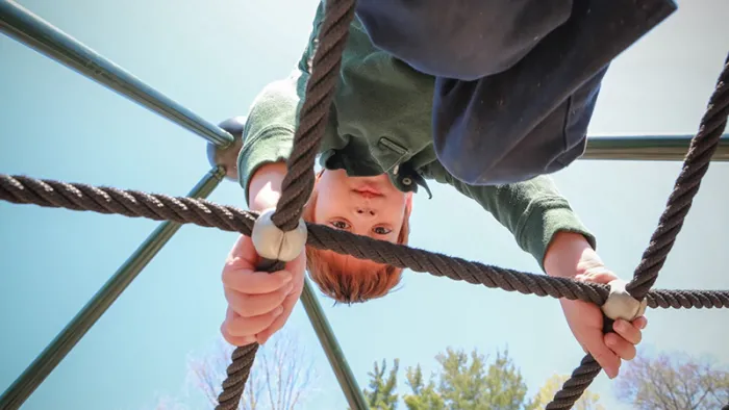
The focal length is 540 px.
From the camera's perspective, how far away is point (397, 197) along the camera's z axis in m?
0.91

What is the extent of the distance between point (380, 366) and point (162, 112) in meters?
1.70

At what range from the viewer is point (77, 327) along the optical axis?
1049 mm

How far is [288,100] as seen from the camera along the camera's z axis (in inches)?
29.8

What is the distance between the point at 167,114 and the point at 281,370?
1.16 m

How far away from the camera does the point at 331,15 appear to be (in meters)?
0.36

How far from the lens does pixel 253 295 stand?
18.6 inches

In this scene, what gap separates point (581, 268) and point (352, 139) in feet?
1.25

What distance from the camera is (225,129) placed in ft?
4.03

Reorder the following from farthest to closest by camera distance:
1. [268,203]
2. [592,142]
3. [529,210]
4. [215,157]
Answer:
[215,157], [592,142], [529,210], [268,203]

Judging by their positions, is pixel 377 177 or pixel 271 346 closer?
pixel 377 177

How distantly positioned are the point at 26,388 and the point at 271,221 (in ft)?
2.91

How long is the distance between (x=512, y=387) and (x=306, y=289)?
178cm

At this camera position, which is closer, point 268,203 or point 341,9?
point 341,9

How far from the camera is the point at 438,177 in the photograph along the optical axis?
0.91 m

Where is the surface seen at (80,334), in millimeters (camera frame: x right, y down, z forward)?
(-550, 251, 1055)

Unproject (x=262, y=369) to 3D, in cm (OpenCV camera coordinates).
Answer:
(-36, 58, 191)

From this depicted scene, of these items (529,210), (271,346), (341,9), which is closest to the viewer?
(341,9)

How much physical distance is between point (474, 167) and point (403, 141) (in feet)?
0.95

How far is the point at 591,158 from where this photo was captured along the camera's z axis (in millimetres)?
1050

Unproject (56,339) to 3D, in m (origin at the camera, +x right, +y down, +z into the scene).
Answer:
(-0.59, 0.26, 1.04)

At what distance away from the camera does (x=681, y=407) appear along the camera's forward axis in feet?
6.79
